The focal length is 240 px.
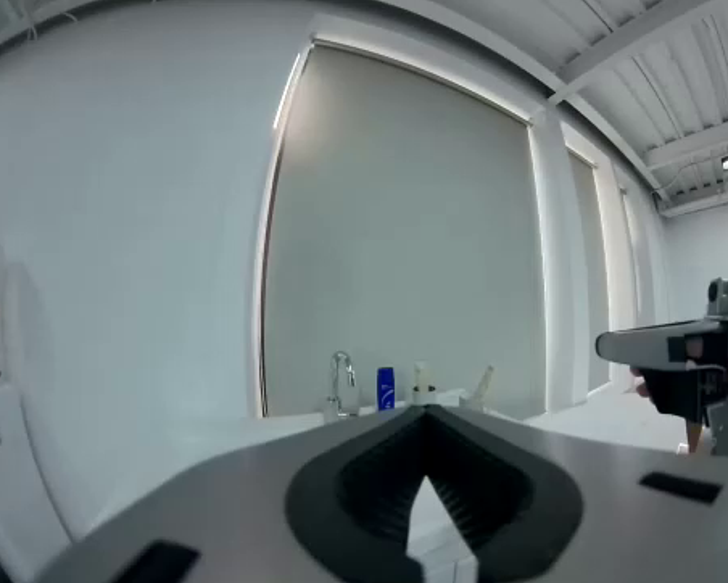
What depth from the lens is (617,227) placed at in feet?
4.21

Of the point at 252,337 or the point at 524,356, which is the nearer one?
the point at 252,337

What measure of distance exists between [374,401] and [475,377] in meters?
0.49

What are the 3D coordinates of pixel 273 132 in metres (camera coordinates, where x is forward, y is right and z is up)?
(0.724, -0.318, 0.513)

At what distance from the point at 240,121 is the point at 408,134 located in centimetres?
71.1

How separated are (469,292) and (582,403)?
1.03 metres

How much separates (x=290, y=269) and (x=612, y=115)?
270.8 centimetres

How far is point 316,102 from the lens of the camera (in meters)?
0.92

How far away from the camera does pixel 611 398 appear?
3.160 feet

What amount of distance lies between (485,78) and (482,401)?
5.608 feet

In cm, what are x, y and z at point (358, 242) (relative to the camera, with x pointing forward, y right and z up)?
(92.4, -2.4, 18.6)

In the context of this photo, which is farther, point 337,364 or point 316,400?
point 316,400

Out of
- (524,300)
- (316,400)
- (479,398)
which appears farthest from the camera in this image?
(524,300)

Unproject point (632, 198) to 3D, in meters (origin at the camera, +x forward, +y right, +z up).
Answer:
(1.438, 2.646, 0.987)

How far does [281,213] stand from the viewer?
865 mm

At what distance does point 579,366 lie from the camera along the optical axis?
0.99m

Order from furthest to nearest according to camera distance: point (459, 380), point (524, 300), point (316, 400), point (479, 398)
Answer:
point (524, 300), point (459, 380), point (316, 400), point (479, 398)

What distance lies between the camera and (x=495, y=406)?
1029mm

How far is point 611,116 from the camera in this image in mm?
1108

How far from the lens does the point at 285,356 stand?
0.84 metres

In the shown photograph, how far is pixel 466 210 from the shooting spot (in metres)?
1.06

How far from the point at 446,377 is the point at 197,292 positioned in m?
0.96

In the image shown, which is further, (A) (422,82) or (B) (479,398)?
(A) (422,82)
